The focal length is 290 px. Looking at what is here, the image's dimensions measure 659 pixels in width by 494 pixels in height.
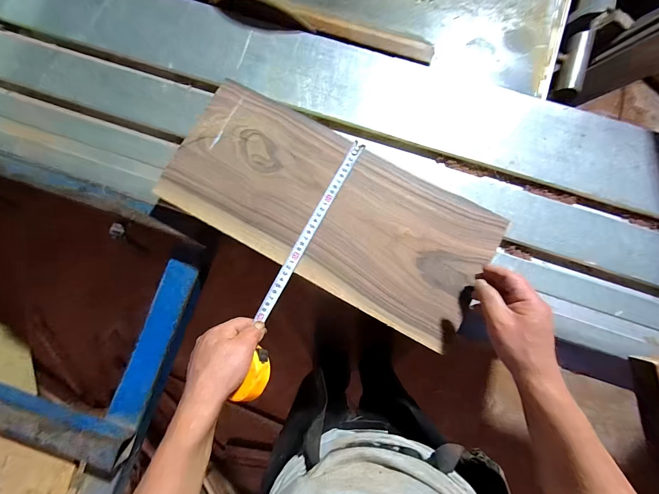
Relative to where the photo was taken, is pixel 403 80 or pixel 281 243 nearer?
pixel 281 243

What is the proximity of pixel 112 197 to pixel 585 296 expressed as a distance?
769 mm

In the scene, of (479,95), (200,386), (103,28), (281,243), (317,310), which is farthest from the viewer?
(317,310)

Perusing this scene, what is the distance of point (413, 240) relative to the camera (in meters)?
0.427

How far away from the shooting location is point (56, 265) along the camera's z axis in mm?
1140

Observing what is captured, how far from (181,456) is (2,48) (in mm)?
777

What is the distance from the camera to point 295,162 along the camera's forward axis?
1.478 feet

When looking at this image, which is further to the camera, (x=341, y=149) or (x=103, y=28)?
(x=103, y=28)

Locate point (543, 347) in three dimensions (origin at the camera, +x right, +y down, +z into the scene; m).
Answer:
(0.231, 0.109, 0.314)

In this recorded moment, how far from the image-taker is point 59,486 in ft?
1.489

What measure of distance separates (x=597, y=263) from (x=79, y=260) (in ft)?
5.324

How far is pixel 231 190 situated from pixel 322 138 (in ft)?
0.527

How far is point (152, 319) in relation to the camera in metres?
0.494

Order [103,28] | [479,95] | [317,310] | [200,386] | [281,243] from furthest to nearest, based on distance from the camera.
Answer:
[317,310] > [103,28] > [479,95] > [281,243] > [200,386]

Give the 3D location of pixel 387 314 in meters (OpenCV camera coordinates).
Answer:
(0.083, 0.096, 0.417)

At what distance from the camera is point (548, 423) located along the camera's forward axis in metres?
0.304

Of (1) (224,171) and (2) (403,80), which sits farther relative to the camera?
(2) (403,80)

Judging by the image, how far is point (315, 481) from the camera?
292 millimetres

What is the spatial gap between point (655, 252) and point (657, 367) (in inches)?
7.38

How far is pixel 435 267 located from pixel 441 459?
240 millimetres

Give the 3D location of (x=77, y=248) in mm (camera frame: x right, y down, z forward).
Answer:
(-1031, 7, 1192)

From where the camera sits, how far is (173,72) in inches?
20.58

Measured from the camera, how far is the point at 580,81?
52.2 cm
